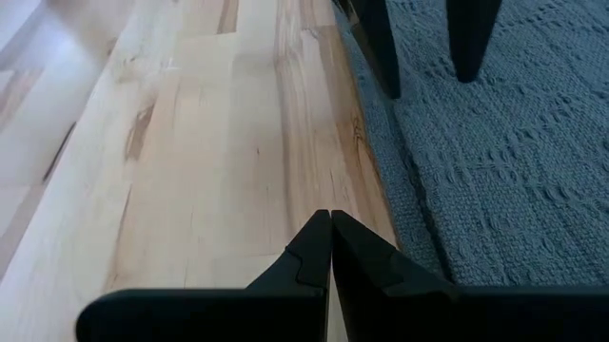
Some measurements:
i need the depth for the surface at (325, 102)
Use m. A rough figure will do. 0.17 m
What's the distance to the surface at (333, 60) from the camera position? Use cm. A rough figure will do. 19 cm
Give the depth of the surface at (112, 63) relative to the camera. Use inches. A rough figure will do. 8 in
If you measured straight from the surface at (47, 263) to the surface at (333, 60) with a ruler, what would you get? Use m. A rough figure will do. 0.17 m
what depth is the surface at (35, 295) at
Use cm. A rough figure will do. 12 cm
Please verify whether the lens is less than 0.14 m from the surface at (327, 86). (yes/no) no
